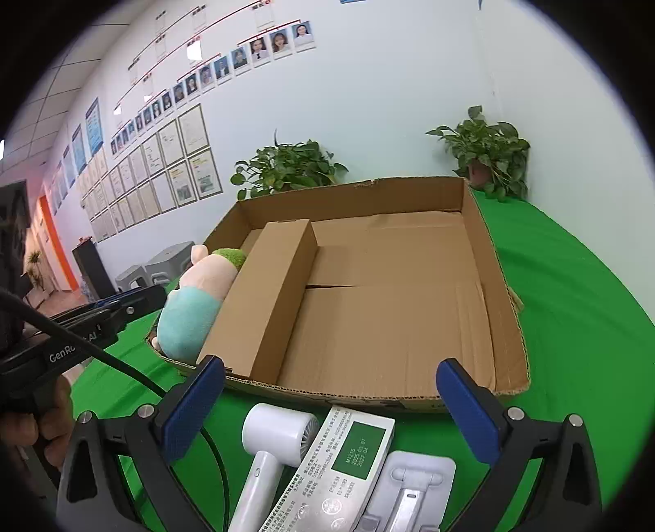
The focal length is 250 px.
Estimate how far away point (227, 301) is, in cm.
30.4
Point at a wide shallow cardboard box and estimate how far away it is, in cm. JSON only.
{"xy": [503, 287], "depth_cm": 21.1}
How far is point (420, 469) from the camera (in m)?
0.155
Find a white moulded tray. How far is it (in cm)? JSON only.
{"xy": [408, 491], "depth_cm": 14.2}
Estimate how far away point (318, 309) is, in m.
0.338
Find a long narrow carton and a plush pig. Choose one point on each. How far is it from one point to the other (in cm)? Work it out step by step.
Long narrow carton: pixel (266, 294), depth: about 29.8 cm
Plush pig: pixel (193, 303), depth: about 28.4 cm
Difference in the image plane: about 9.7 cm
Depth difference = 29.8 - 28.4 = 1.4 cm
Distance = sqrt(difference in the image plane^2 + depth difference^2) = sqrt(9.7^2 + 1.4^2) = 9.8 cm
